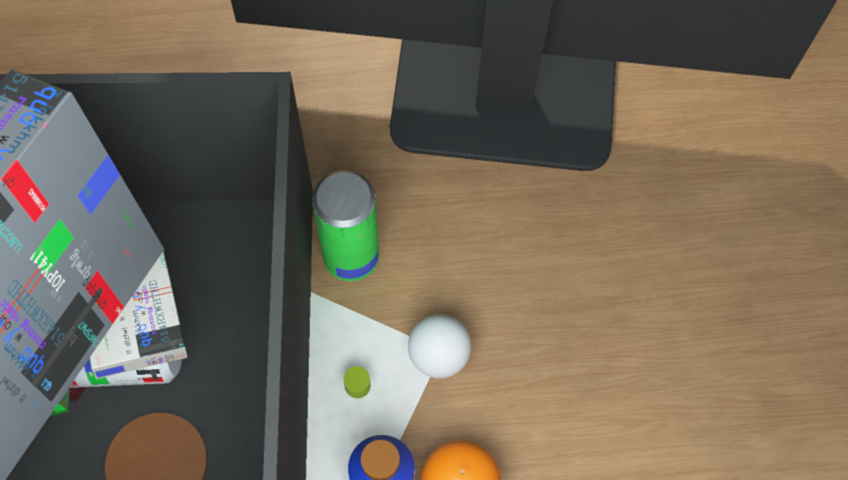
Prompt: From where the camera sits, does the monitor located at column 565, row 86 lie nearer than the ball located at column 439, row 346?
[A] No
[B] Yes
Response: A

Prompt: Find the distance between the ball located at column 439, row 346 and the point at column 543, row 442.
[A] 2.5 centimeters
[B] 4.3 centimeters
[C] 13.0 centimeters
[D] 7.5 centimeters
Response: C

Prompt: What's the z-distance of the point at column 517, row 94 from the camera?
[A] 106.6 centimeters
[B] 210.2 centimeters
[C] 54.0 centimeters
[D] 27.4 centimeters
Response: A

Prompt: Compute the norm of the vector from the cap located at column 357, row 382 to the can located at column 347, row 224.
[A] 15.1 centimeters
[B] 8.7 centimeters
Response: A

Prompt: Tell me how far into the scene the cap located at column 357, row 382 sits, measured from the camera.
[A] 44.9 centimeters
[B] 97.1 centimeters
[C] 209.9 centimeters
[D] 20.8 centimeters
Response: B

Prompt: Can you see whether the can located at column 347, row 224 or the point at column 505, row 91 is farther from the camera?
[A] the point at column 505, row 91
[B] the can located at column 347, row 224
Response: A

Prompt: How far does the camera sit from the point at column 170, row 269?
[A] 189.6 centimeters
[B] 103.2 centimeters
[C] 30.6 centimeters
[D] 56.2 centimeters
Response: B

Prompt: Let me know the depth of the point at column 493, row 84.
[A] 217.2 centimeters
[B] 105.4 centimeters
Response: B

